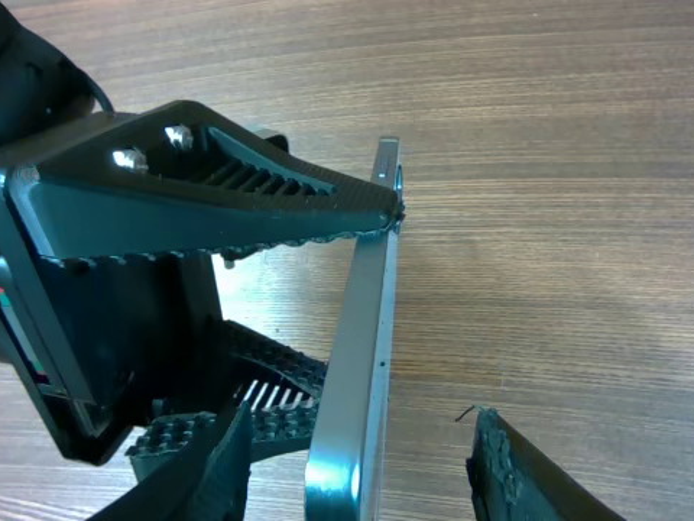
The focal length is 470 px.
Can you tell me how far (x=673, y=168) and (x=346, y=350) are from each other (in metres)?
0.356

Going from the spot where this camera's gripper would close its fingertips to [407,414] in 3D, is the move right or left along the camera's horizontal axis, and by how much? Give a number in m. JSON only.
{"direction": "right", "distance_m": 0.040}

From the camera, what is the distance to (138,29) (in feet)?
1.644

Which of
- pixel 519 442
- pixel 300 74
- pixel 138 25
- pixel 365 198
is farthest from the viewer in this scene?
pixel 138 25

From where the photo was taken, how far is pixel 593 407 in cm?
30.9

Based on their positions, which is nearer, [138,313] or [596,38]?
[138,313]

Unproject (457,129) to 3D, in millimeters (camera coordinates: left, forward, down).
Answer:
(-92, 386, -109)

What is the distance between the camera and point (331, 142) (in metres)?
0.410

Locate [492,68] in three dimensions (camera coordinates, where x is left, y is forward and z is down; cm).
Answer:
(-12.4, 39.4, -16.3)

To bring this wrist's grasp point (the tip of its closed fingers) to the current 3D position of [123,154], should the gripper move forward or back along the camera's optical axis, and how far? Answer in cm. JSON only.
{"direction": "forward", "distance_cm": 2.0}

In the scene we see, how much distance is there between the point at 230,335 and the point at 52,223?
0.318 ft

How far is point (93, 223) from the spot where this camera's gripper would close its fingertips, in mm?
73

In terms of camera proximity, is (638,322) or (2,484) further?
(2,484)

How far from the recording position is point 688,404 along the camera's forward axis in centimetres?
29.6

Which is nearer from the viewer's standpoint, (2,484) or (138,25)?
(2,484)

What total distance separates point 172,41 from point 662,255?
488 millimetres

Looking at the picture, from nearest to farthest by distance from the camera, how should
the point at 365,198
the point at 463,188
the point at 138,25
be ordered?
the point at 365,198 < the point at 463,188 < the point at 138,25

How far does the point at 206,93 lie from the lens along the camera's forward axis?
457 mm

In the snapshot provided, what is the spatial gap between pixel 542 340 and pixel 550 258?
2.41 inches

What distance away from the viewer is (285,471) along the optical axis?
344mm

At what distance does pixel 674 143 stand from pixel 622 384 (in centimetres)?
18.5

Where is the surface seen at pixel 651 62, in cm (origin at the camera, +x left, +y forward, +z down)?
(-24.4, 36.3, -15.8)

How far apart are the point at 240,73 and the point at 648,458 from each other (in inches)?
17.97

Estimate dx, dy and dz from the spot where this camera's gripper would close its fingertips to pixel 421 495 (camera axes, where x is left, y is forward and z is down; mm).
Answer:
(-48, 224, 126)

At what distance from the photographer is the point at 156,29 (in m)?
0.495

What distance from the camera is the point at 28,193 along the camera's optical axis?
0.098 metres

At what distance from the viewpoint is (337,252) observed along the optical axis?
38.1 cm
